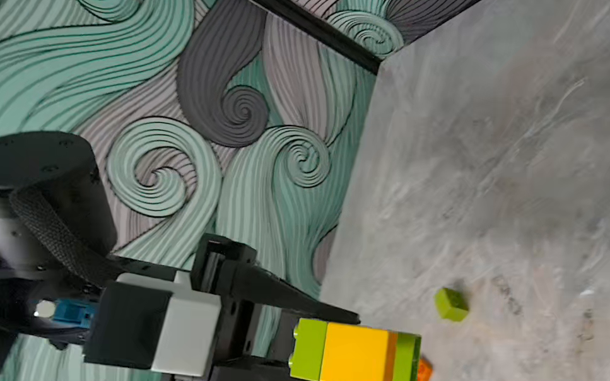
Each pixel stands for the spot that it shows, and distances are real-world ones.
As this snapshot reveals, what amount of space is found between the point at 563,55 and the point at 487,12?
185 mm

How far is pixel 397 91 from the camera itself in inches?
30.87

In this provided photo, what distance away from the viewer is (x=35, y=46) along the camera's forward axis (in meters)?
0.81

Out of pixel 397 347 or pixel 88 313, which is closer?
pixel 397 347

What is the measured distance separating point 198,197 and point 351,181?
0.29 m

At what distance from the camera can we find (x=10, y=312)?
309mm

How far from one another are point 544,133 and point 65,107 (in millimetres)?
741

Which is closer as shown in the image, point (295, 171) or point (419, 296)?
point (419, 296)

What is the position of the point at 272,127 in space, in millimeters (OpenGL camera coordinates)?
(-54, 117, -922)

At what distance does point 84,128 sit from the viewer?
81.6cm

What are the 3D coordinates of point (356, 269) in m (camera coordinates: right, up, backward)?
(0.094, -0.129, -0.731)

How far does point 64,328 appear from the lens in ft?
0.99

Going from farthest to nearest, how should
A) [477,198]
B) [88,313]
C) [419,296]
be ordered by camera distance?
1. [419,296]
2. [477,198]
3. [88,313]

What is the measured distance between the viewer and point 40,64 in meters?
0.81

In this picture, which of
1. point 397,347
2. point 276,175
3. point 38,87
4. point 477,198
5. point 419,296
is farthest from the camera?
point 276,175

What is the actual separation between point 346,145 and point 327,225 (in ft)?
0.57

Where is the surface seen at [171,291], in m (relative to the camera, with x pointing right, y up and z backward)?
(-0.058, -0.044, -0.212)

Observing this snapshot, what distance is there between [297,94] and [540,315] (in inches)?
27.22

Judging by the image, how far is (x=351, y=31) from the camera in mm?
918

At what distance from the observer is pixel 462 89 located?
596 mm

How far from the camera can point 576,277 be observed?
0.34 m

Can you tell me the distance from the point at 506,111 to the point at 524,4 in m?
0.14
